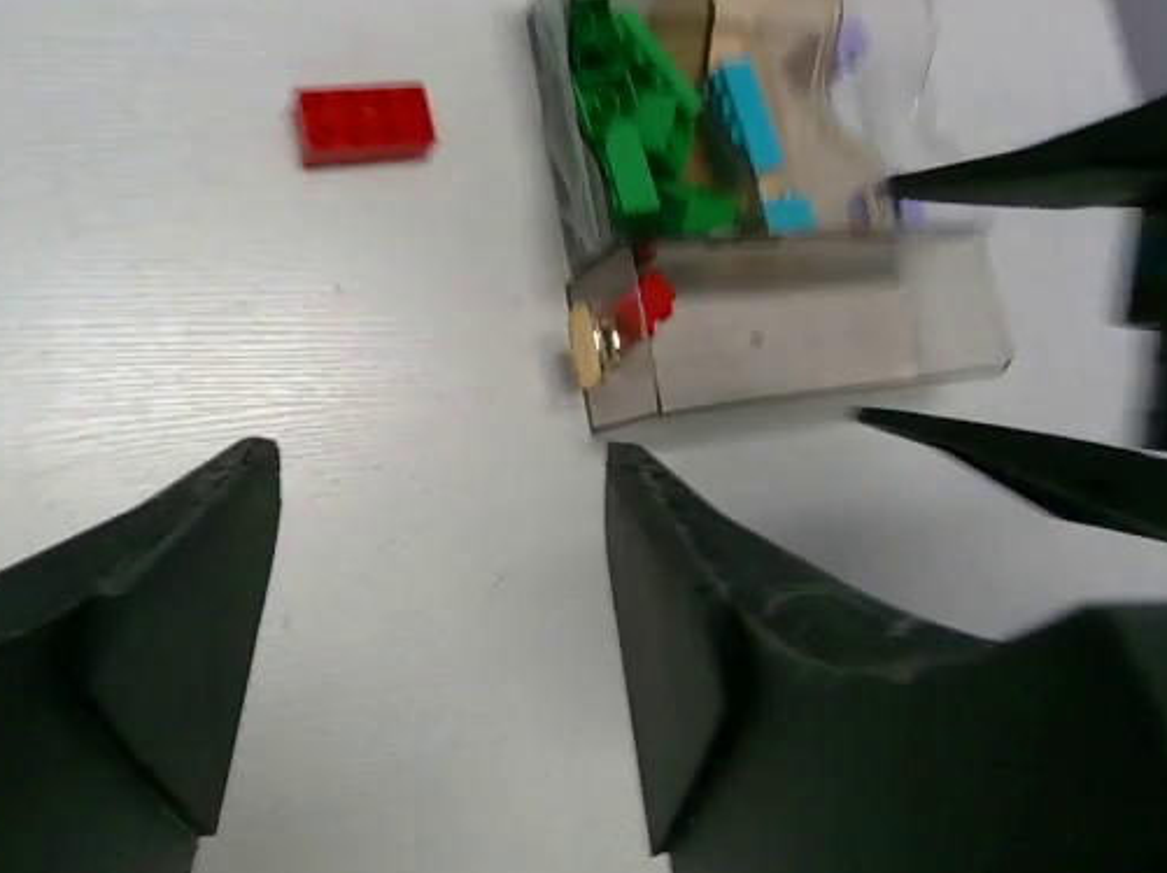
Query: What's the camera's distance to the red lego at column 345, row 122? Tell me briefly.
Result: Looks like 42.1 centimeters.
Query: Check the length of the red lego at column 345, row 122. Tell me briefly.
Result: 6.3 centimeters or so.
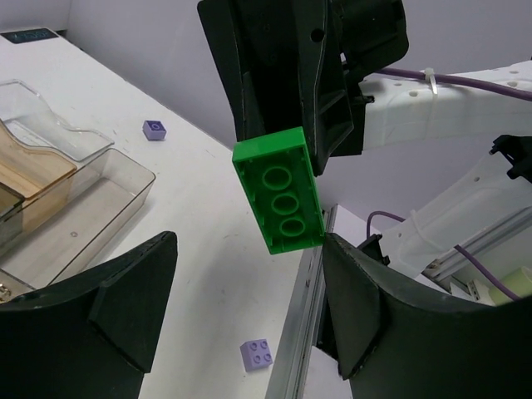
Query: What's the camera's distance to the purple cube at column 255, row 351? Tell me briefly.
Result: Looks like 42.0 centimeters.
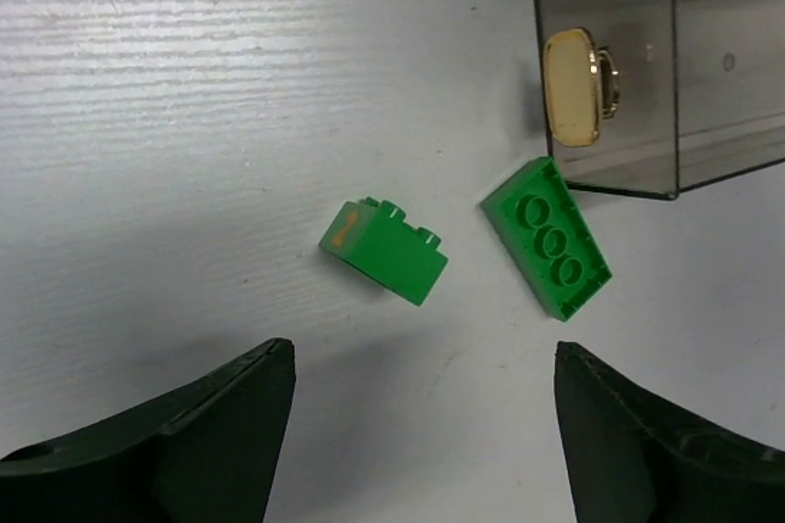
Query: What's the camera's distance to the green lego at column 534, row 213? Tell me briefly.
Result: Looks like 23.1 centimeters.
